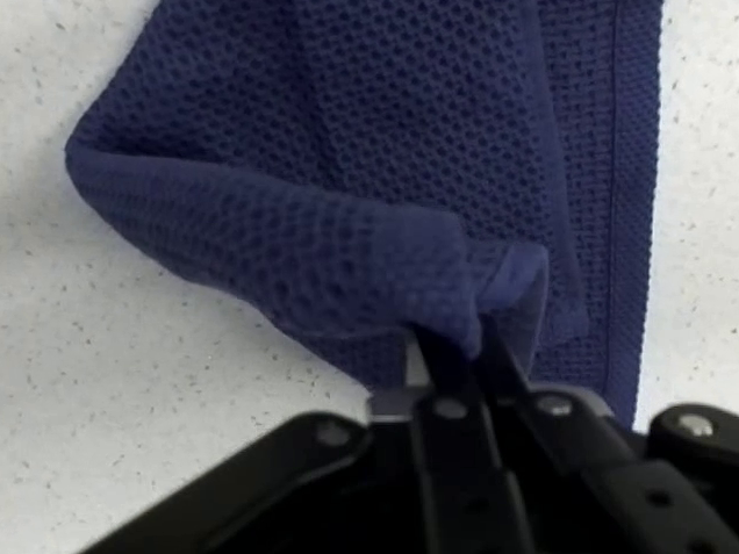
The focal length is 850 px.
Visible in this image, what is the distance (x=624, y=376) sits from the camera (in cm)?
37.5

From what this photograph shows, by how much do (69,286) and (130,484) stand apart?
10.5 centimetres

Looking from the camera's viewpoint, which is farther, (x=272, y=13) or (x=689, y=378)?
(x=689, y=378)

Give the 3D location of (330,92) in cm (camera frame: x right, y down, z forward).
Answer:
(-1.4, -6.3, 28.8)

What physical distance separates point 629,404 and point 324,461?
295 mm

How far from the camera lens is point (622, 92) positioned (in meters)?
0.31

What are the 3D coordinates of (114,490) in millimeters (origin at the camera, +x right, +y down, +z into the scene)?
(-115, 96, 373)

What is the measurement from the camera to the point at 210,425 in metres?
0.36

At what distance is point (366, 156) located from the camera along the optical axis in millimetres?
301

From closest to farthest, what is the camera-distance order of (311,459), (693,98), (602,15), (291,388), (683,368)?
(311,459) → (602,15) → (693,98) → (291,388) → (683,368)

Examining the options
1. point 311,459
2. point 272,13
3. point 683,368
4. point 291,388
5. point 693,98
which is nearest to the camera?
point 311,459

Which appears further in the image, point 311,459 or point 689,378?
point 689,378

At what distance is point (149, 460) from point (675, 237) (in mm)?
242

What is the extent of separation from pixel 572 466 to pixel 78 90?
0.752 feet

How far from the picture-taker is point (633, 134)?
1.059 feet

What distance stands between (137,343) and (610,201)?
0.19 meters

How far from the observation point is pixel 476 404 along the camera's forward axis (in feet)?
0.41

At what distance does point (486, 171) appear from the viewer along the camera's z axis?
1.018 ft

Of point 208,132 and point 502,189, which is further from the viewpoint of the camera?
point 502,189

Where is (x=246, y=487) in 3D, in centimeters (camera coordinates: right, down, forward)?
(-1.6, 2.7, 10.7)

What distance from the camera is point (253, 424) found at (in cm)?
36.8

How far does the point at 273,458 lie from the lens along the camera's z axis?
0.373ft

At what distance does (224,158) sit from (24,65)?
7.3 cm
